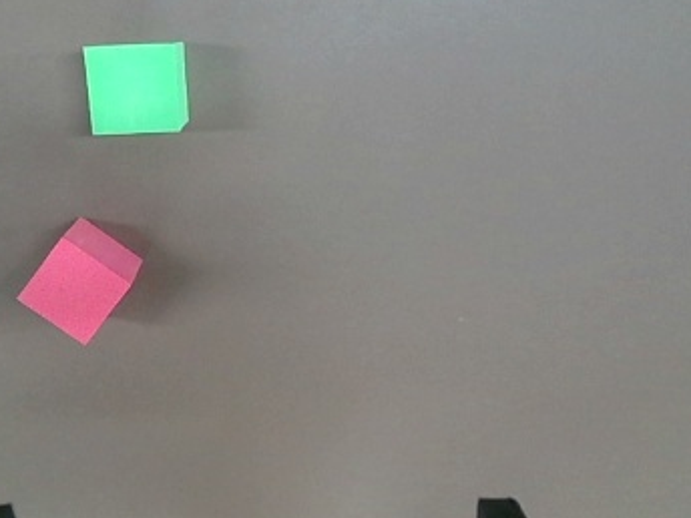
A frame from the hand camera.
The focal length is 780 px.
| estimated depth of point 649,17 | 59.5 cm |
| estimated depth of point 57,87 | 56.6 cm |
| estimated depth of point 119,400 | 64.4 cm |
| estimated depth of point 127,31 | 55.9 cm |
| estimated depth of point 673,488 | 71.8 cm |
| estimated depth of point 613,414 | 69.1 cm |
